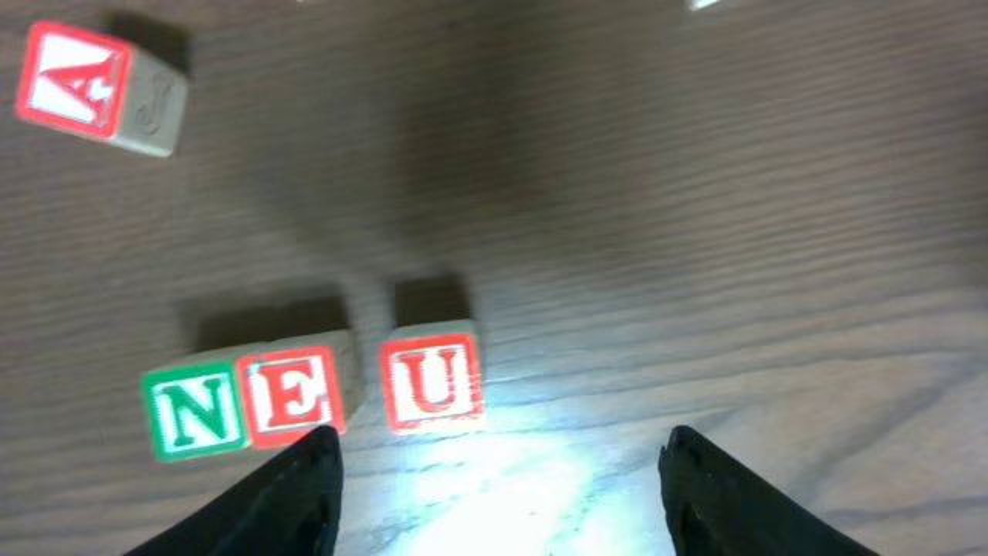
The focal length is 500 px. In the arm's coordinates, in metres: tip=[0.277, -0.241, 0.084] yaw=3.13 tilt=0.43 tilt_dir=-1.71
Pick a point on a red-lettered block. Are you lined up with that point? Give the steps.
Red-lettered block: at (429, 352)
Where the gripper would land: (482, 379)
Offset right in the picture ≈ -0.016 m
Offset up in the picture ≈ 0.009 m
Picture right, in the arm's axes = (cos(yaw), sin(yaw)) = (cos(3.13), sin(3.13)) = (-1.000, 0.012)
Picture up, in the arm's axes = (-sin(yaw), cos(yaw)) = (-0.012, -1.000)
Move = offset right * picture right + offset up * picture up = -0.016 * (-1.000, 0.012) + 0.009 * (-0.012, -1.000) = (0.016, -0.009) m
New position = tip + move = (0.277, -0.241) + (0.016, -0.009) = (0.293, -0.250) m
Length of the move = sqrt(0.016^2 + (-0.009)^2) = 0.018 m
Lined up (within 0.02 m)? 0.018 < 0.02, so yes
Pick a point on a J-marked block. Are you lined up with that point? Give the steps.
J-marked block: at (101, 91)
Where the gripper would land: (482, 379)
Offset right in the picture ≈ -0.114 m
Offset up in the picture ≈ 0.086 m
Picture right, in the arm's axes = (cos(yaw), sin(yaw)) = (cos(3.13), sin(3.13)) = (-1.000, 0.012)
Picture up, in the arm's axes = (-sin(yaw), cos(yaw)) = (-0.012, -1.000)
Move = offset right * picture right + offset up * picture up = -0.114 * (-1.000, 0.012) + 0.086 * (-0.012, -1.000) = (0.113, -0.087) m
New position = tip + move = (0.277, -0.241) + (0.113, -0.087) = (0.390, -0.328) m
Length of the move = sqrt(0.113^2 + (-0.087)^2) = 0.143 m
Lined up (within 0.02 m)? 0.143 >= 0.02, so no
